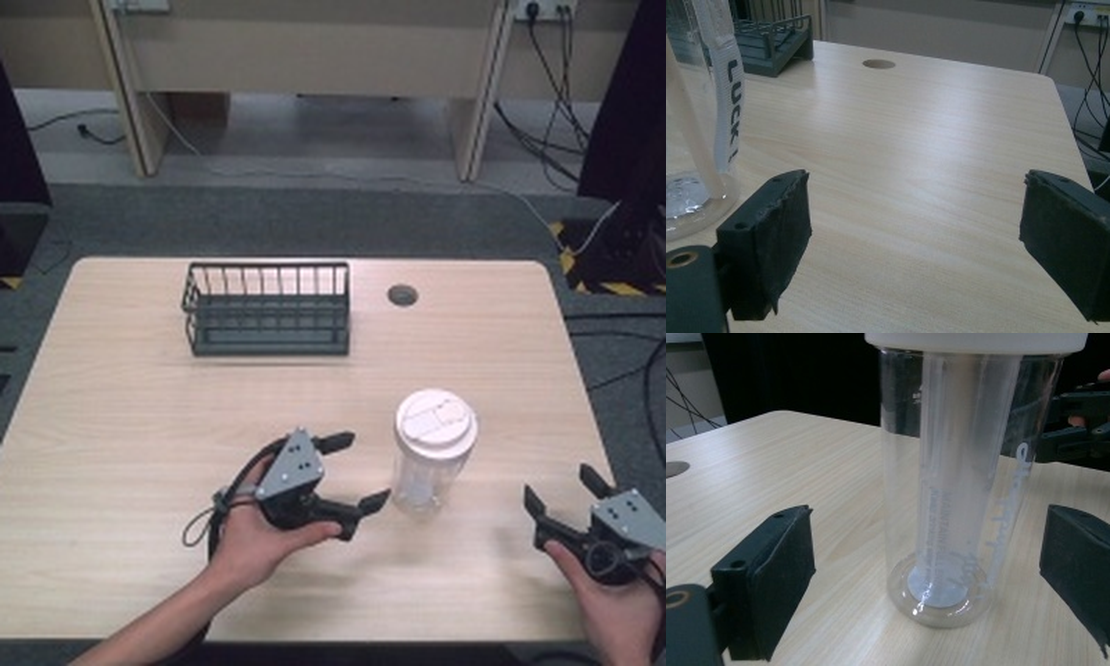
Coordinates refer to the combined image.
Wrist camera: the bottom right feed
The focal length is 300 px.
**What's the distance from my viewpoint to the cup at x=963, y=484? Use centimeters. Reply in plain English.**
Roughly 12.4 cm from the viewpoint.

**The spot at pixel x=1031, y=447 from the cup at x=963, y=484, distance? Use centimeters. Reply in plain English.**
Estimated: 3.4 cm.

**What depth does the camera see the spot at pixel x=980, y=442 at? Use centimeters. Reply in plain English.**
Looks like 11.5 cm.

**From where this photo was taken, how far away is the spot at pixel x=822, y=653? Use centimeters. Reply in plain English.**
About 16.4 cm from the camera.

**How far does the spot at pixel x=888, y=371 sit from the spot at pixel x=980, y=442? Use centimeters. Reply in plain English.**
Around 4.6 cm, point to point.

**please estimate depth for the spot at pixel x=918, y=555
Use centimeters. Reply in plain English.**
Roughly 15.2 cm from the viewpoint.

